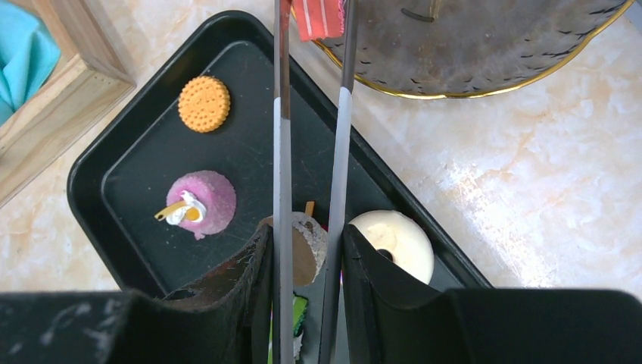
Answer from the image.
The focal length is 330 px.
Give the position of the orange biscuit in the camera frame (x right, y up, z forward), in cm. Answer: (-10.1, 7.3, 28.0)
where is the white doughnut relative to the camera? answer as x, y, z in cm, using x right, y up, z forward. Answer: (4.9, -3.3, 22.1)
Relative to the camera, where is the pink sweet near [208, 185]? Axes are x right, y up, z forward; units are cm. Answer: (-9.0, -0.1, 26.2)
